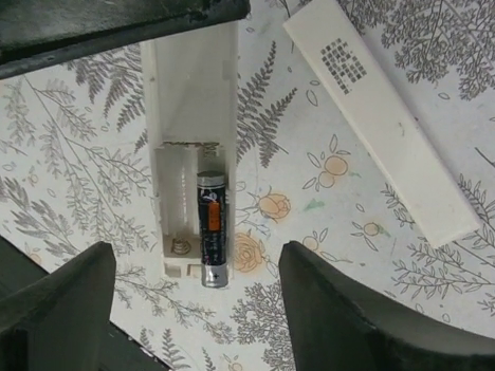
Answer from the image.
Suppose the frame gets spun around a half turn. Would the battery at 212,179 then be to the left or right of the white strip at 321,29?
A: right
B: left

A

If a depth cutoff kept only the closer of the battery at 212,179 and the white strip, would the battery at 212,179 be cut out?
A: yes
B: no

B

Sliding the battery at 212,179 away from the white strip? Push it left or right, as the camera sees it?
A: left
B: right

A

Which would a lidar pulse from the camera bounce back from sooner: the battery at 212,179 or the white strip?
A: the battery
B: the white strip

A

